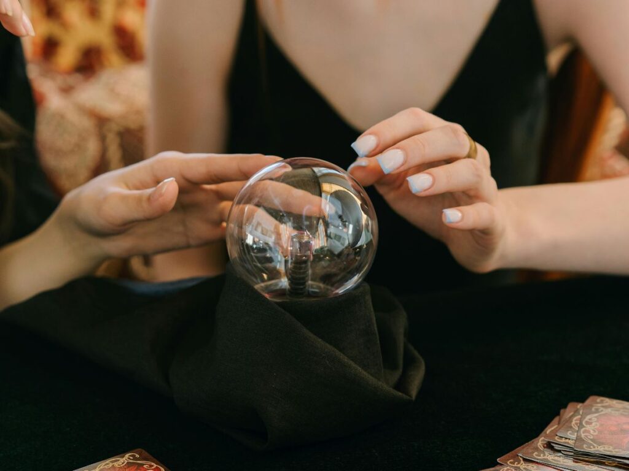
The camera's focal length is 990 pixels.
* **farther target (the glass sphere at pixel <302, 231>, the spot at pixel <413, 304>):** spot at pixel <413, 304>
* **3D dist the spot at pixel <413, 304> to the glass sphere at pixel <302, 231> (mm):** 287
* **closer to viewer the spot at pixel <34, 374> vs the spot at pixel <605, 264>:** spot at pixel <34, 374>
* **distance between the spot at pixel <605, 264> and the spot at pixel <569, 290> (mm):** 68
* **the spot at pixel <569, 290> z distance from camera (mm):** 980
